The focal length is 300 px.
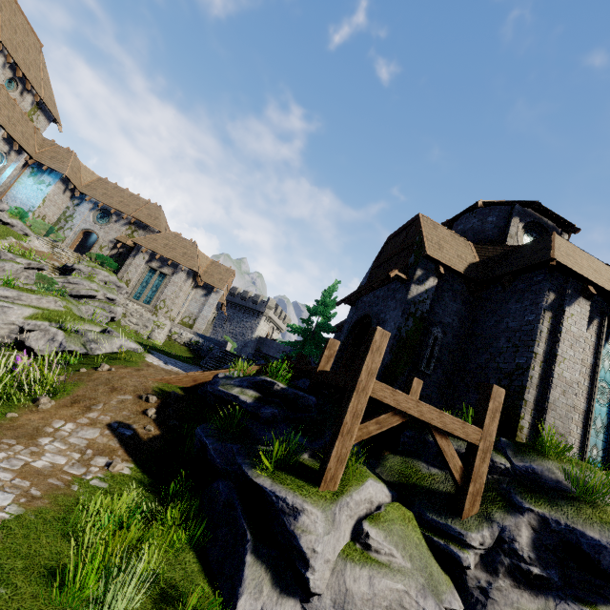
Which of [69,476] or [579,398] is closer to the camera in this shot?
[69,476]

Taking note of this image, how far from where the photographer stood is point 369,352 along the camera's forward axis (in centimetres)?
618

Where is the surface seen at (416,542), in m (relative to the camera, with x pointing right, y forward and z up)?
(2.10, 5.71, -4.45)

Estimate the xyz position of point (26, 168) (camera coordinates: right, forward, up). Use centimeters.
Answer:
(-2615, 2861, 1283)

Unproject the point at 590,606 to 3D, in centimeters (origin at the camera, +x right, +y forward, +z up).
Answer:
(492, 526, -520)

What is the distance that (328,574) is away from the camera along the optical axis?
475 centimetres

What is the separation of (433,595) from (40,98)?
148 feet

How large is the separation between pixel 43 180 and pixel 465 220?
1433 inches

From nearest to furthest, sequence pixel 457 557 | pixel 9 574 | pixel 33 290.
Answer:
1. pixel 9 574
2. pixel 457 557
3. pixel 33 290

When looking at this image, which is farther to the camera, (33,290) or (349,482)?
(33,290)

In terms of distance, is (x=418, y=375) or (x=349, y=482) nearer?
(x=349, y=482)

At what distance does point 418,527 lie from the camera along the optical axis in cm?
609

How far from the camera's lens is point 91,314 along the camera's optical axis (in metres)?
15.6

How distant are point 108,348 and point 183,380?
4.51 metres

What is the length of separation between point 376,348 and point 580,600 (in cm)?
552

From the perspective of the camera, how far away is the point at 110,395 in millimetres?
8984

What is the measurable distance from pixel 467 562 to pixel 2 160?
131 feet

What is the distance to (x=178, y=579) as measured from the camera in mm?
4531

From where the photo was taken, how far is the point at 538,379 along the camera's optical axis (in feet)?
29.9

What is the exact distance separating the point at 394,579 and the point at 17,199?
38.8 meters

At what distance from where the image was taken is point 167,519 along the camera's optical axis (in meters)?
5.62

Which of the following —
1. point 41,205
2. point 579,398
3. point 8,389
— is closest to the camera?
point 8,389

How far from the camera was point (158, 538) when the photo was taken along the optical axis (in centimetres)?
488
